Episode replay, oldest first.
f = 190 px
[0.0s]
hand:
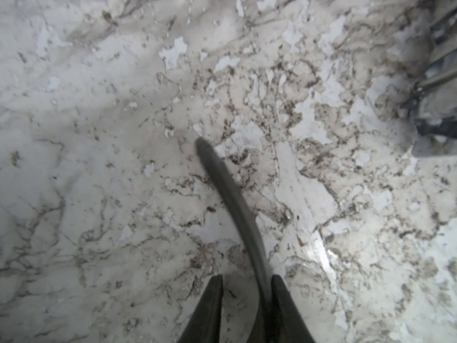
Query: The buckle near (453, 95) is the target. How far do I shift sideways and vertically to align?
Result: right by 80mm and up by 81mm
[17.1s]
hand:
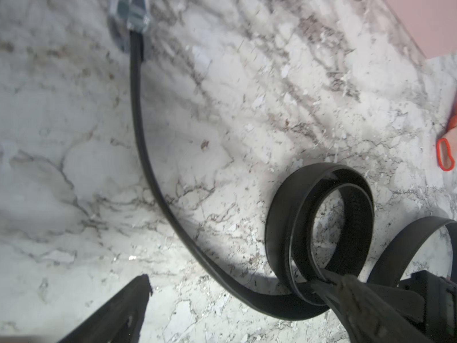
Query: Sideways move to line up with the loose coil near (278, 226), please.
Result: right by 33mm
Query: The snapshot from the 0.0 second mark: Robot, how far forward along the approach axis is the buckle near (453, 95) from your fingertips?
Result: 15mm
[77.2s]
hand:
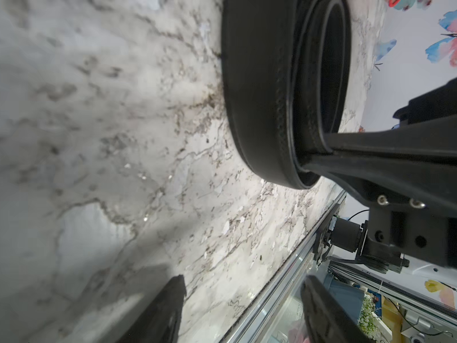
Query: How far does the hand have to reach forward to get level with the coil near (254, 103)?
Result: 33mm
